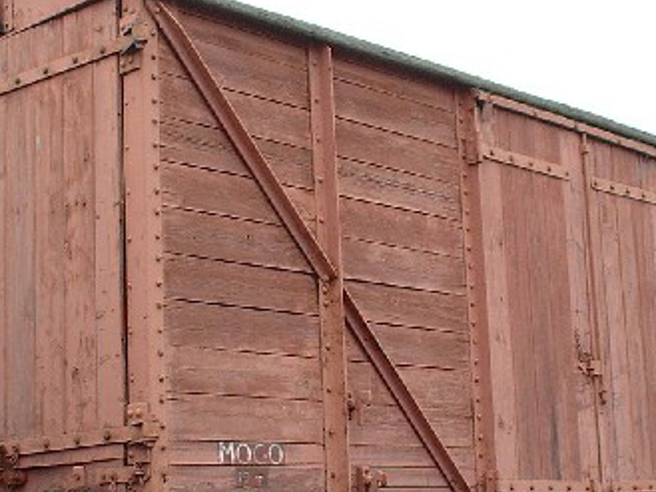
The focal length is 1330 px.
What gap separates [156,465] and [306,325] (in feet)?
3.83

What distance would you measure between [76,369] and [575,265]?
11.0ft

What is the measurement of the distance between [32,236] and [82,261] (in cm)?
43

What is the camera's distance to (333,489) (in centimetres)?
607

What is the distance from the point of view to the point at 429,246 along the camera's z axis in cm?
700

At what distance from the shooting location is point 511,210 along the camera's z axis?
7.52 m

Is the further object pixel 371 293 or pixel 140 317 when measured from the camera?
pixel 371 293

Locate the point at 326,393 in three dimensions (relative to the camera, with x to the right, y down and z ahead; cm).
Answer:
(-1, 69, 617)

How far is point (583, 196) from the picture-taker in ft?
26.6

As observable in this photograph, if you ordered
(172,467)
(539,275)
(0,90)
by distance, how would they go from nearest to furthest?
1. (172,467)
2. (0,90)
3. (539,275)

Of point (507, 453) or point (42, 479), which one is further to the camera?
point (507, 453)

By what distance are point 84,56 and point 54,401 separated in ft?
5.07

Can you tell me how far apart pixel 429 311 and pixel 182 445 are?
187 cm

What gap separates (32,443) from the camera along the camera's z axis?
585cm

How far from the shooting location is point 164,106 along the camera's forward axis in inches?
227

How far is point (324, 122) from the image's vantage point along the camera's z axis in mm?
6526

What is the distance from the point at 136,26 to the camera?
19.0 ft

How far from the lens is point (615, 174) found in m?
8.43

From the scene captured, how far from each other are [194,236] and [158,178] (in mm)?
305

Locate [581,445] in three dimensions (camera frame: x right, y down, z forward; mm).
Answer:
(1451, 1141, 7577)

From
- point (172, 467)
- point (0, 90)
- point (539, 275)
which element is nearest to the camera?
point (172, 467)

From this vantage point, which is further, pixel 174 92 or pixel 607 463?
pixel 607 463

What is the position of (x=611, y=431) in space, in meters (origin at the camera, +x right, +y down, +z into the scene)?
(1.68, 1.10, 7.85)
